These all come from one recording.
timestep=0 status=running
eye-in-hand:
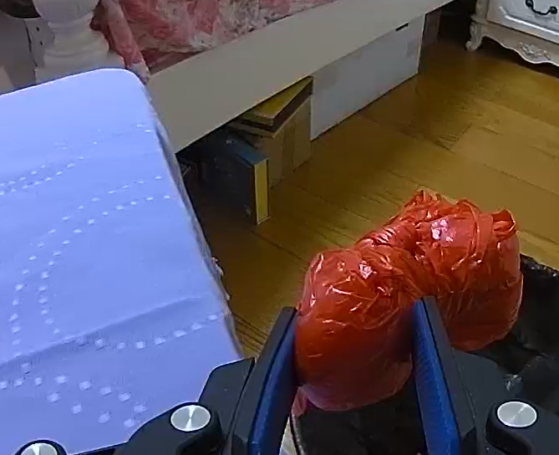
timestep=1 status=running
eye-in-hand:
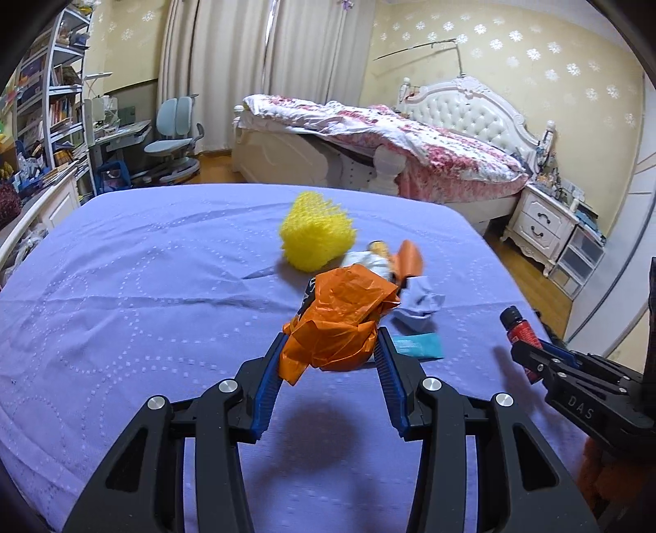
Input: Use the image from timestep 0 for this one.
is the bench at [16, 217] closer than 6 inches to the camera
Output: no
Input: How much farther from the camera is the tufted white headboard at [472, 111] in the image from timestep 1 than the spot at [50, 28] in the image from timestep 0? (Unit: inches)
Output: 46.5
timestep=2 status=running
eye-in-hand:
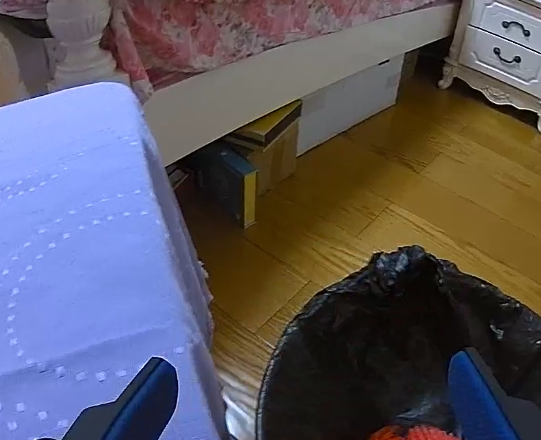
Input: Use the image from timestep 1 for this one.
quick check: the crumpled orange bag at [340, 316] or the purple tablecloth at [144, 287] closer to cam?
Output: crumpled orange bag
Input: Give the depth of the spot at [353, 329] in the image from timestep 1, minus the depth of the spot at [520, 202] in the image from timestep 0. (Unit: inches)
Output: -41.5
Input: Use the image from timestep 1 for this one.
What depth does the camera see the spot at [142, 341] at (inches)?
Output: 6.0
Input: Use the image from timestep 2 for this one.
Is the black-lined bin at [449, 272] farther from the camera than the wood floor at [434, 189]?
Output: no
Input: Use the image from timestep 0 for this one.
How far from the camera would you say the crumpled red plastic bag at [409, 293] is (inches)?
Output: 4.5
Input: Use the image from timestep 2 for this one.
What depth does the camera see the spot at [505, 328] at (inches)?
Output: 13.1
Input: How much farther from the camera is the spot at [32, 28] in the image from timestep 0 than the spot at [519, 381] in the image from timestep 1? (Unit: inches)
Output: 24.0
